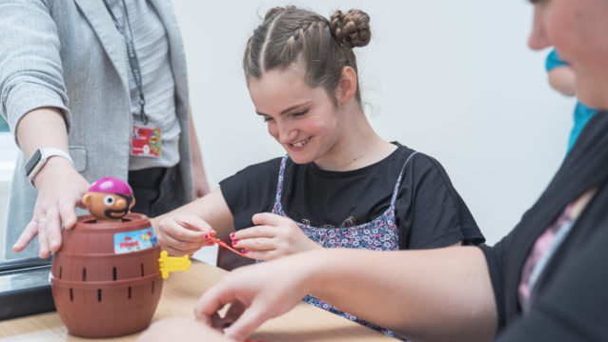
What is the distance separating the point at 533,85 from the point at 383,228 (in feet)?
3.29

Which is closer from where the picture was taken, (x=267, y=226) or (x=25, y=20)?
(x=267, y=226)

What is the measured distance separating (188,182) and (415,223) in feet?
2.39

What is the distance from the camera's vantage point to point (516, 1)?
1.85 m

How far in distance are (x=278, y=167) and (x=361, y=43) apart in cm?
36

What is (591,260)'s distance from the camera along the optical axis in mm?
331

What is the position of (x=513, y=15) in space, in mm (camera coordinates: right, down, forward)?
(708, -526, 1866)

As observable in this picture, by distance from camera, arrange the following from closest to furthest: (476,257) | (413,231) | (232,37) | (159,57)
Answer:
(476,257), (413,231), (159,57), (232,37)

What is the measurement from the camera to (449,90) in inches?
81.2

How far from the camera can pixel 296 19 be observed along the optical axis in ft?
4.07

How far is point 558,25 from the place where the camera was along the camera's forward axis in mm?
422

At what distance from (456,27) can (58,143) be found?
1.53 m

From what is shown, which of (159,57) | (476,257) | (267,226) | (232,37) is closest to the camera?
(476,257)

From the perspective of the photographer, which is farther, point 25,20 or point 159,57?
point 159,57

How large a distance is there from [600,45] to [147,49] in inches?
48.8

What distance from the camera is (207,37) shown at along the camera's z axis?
2.51 metres

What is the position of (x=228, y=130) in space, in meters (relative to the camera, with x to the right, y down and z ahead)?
(-0.35, -0.19, 2.58)

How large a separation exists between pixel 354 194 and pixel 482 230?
0.97m

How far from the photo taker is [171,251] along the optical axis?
1.04 meters

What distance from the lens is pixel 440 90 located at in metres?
2.09

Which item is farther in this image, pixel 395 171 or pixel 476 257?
pixel 395 171

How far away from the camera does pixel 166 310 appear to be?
0.82 m

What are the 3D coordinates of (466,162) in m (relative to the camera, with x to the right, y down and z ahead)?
(0.60, -0.03, 2.05)
